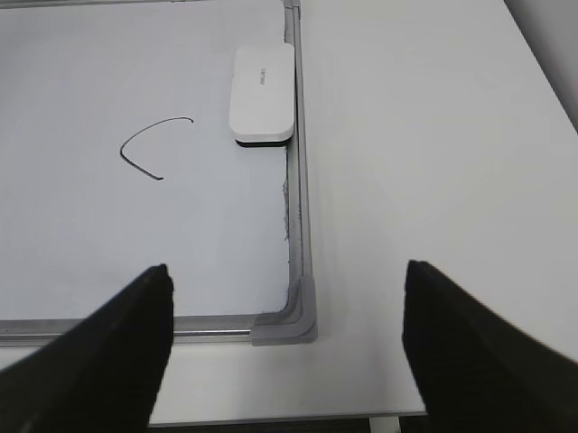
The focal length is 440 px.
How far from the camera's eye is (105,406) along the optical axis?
0.259 ft

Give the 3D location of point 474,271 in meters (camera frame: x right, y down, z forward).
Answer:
(0.143, 0.056, 0.348)

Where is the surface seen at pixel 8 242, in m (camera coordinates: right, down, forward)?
(-0.235, 0.035, 0.372)

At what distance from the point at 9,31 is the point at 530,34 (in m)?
0.634

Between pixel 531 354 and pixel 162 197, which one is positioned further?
pixel 162 197

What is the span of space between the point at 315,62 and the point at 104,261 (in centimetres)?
30.6

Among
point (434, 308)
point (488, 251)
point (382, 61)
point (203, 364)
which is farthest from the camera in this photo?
point (382, 61)

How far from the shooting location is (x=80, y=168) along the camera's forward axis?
0.415 meters

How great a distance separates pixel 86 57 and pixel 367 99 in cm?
32.3

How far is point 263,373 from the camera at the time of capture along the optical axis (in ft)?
1.013

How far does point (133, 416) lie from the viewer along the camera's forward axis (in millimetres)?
93

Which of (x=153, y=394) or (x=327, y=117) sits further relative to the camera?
(x=327, y=117)

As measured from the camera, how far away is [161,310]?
0.109 m

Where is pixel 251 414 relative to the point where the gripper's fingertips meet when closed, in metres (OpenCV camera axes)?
(-0.025, 0.117, 0.174)

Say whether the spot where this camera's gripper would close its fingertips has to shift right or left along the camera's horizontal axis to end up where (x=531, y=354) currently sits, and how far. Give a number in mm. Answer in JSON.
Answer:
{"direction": "right", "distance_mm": 42}

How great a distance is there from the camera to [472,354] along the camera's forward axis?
8.1cm

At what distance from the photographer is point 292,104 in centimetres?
42.7

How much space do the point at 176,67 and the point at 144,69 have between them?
3.5cm

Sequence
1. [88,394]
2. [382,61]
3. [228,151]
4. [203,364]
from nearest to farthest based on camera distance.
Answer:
[88,394] → [203,364] → [228,151] → [382,61]

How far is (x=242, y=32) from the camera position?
1.743 feet

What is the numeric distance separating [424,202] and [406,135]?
80 millimetres

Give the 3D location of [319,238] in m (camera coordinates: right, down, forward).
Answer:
(0.023, 0.032, 0.369)

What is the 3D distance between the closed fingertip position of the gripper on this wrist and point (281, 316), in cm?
20.6

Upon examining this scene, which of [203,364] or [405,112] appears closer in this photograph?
[203,364]

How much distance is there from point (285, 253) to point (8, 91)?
14.39 inches

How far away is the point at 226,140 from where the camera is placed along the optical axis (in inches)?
16.95

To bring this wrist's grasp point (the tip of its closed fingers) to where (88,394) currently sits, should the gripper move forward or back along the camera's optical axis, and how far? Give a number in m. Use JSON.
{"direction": "back", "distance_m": 0.049}
